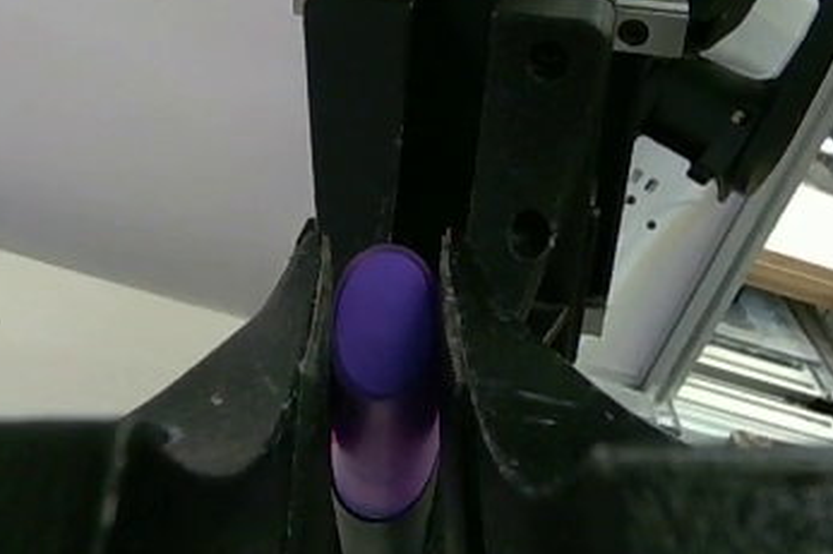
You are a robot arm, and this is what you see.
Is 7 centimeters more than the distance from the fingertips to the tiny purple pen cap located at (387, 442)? yes
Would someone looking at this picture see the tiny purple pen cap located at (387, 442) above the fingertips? no
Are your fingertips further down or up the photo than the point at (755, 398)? up
